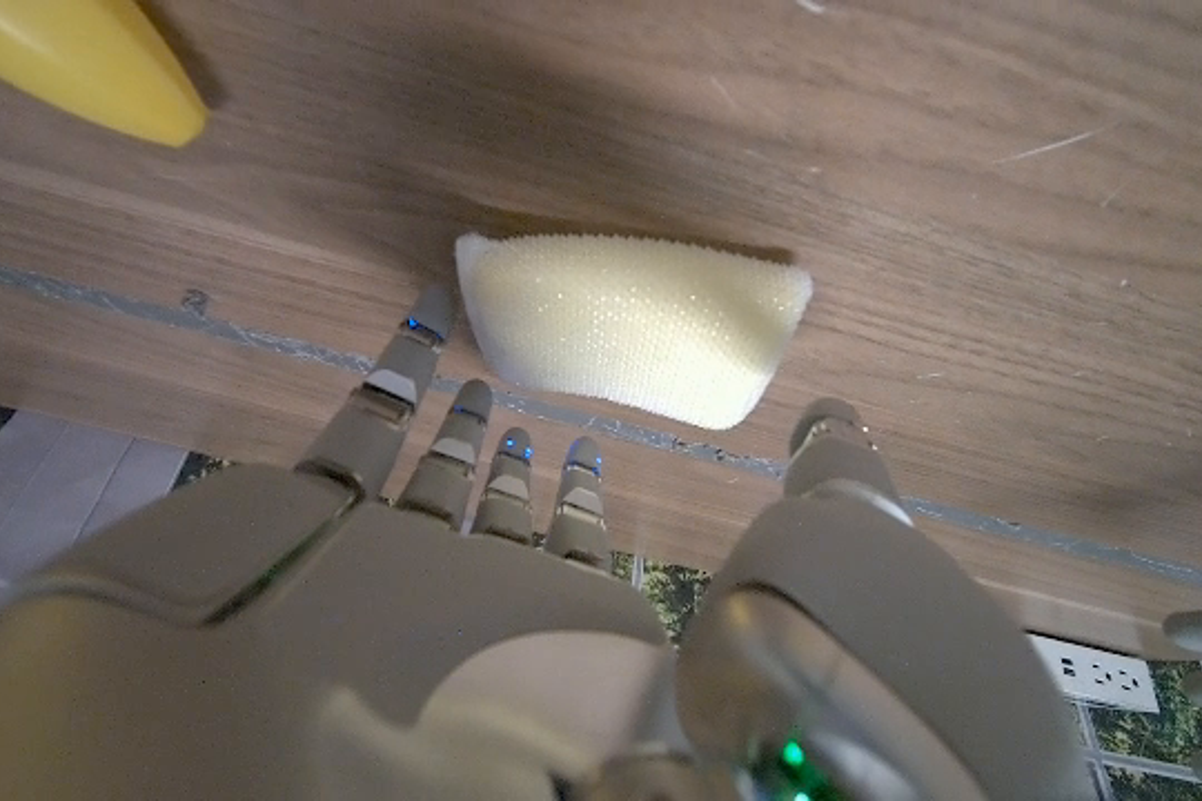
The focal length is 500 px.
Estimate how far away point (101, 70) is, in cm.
10.9
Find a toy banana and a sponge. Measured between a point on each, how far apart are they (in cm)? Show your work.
Toy banana: at (47, 61), depth ≈ 10.4 cm
Sponge: at (635, 323), depth ≈ 15.6 cm
Difference across the image ≈ 13.6 cm
Depth difference = 15.6 − 10.4 = 5.2 cm
Total distance = √(difference across the image² + depth difference²) = √(13.6² + 5.2²) = 14.6 cm
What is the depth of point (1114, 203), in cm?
11.9
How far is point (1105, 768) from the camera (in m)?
0.525
